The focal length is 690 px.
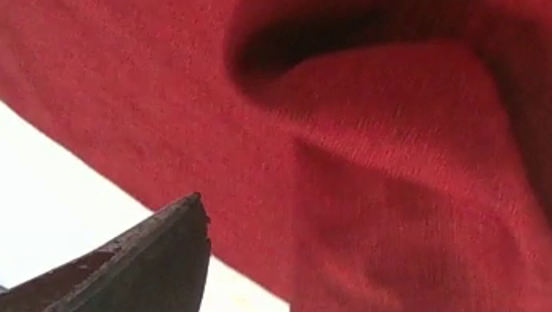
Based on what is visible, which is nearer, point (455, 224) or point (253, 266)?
point (455, 224)

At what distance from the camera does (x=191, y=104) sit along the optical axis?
0.912ft

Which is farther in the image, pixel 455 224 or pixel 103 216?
pixel 103 216

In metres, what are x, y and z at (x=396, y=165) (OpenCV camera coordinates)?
(0.029, 0.002, 0.163)

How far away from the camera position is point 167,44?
0.264 m

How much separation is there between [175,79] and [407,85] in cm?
13.6

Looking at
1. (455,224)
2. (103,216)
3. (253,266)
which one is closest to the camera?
(455,224)

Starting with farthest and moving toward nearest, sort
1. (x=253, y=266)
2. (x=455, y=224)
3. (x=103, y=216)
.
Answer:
(x=103, y=216) → (x=253, y=266) → (x=455, y=224)

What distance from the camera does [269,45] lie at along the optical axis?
184 millimetres

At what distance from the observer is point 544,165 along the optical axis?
6.92 inches

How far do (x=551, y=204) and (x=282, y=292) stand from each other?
16.2cm

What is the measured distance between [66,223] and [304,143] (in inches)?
9.97

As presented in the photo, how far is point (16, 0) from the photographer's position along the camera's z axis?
0.320m

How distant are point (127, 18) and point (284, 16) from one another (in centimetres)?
10.7

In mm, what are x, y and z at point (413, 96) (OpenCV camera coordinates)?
(32, -14, 157)

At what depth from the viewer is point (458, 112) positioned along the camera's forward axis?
0.156 meters

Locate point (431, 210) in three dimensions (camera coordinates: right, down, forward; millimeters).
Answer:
(48, 17, 209)

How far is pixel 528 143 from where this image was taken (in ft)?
0.574

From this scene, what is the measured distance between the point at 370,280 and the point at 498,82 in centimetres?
8.6

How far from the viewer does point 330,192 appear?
228 mm

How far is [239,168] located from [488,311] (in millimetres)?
113

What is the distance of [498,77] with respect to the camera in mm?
170
